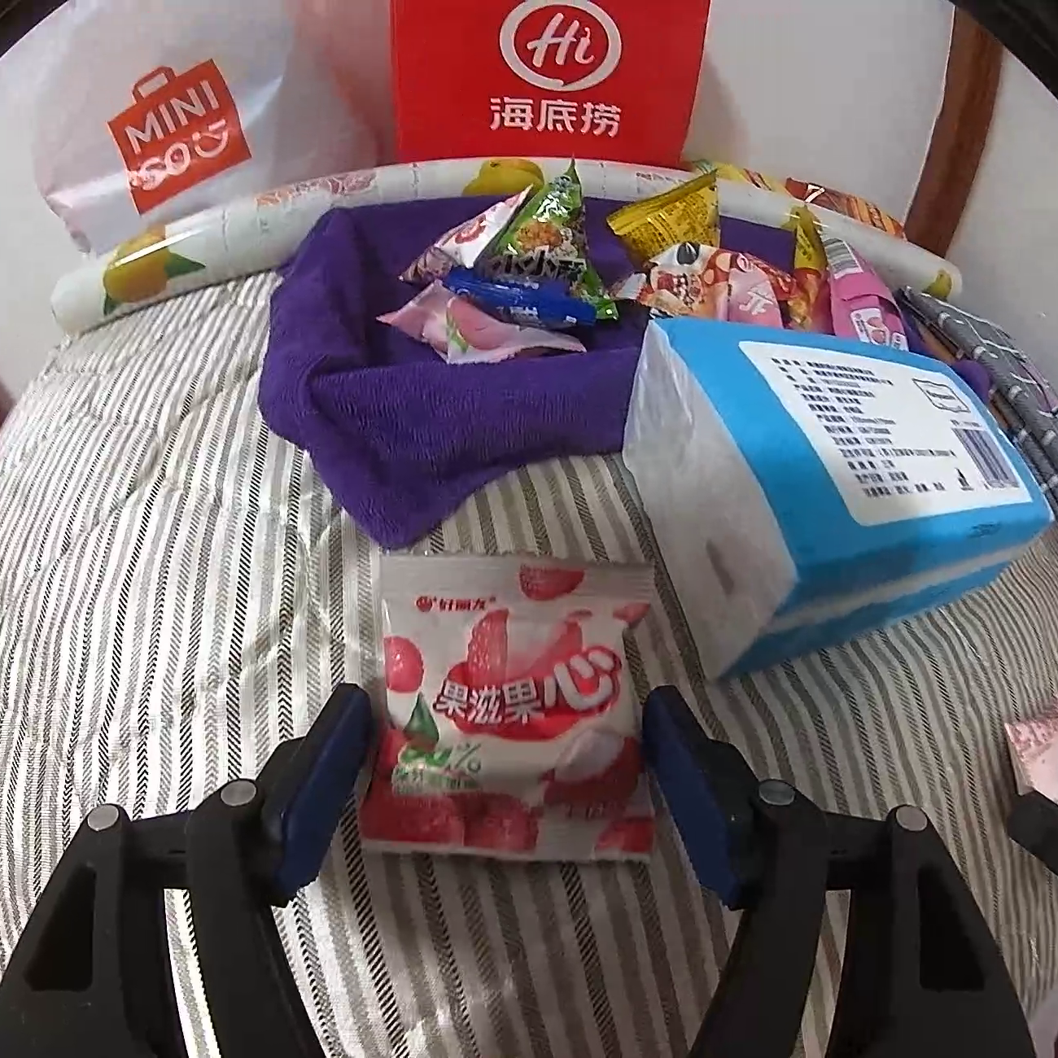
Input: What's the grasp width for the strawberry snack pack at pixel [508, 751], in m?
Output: Approximately 0.056 m.
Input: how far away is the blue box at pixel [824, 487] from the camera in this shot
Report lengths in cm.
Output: The camera is 9.0 cm from the blue box at pixel [824, 487].
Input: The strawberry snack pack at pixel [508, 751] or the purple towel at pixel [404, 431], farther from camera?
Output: The purple towel.
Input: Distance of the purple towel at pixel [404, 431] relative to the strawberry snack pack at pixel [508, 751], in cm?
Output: About 8.9 cm.
